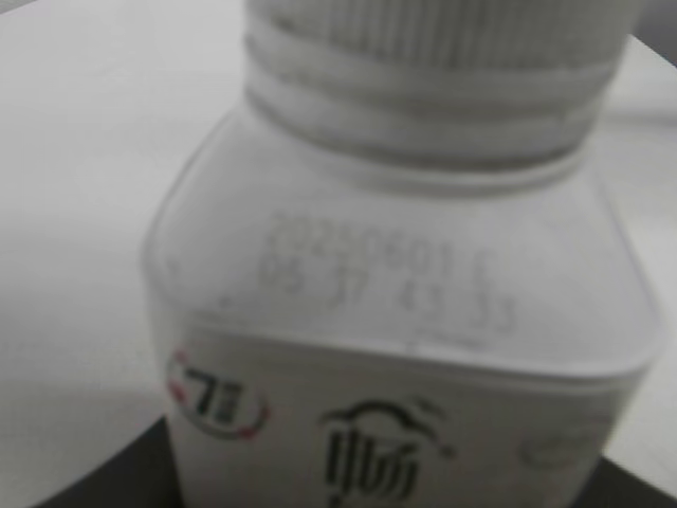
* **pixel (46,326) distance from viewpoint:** 15.6 centimetres
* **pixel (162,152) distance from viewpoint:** 26.0 centimetres
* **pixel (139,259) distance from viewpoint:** 18.6 centimetres
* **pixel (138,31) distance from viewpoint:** 42.7 centimetres
